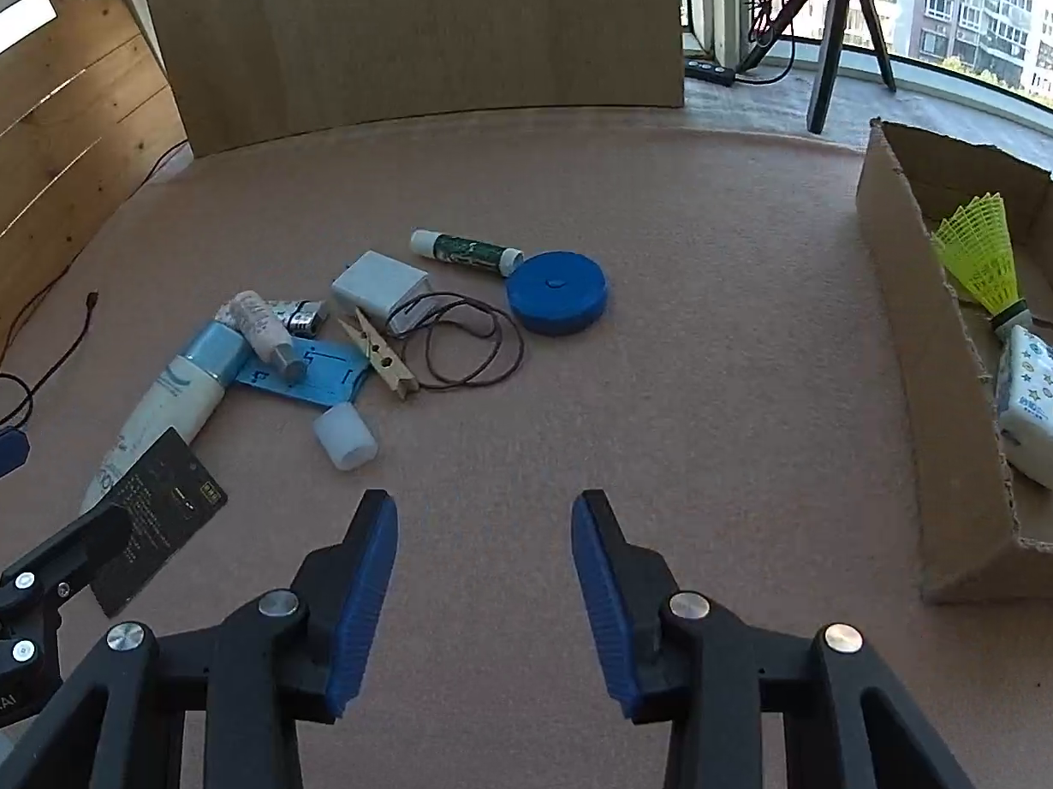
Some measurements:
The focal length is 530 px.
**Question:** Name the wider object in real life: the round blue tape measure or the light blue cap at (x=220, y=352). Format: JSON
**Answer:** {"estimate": "round blue tape measure"}

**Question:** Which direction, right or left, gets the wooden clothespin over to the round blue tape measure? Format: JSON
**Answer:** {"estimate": "right"}

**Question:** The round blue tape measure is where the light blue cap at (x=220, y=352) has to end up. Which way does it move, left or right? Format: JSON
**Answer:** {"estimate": "right"}

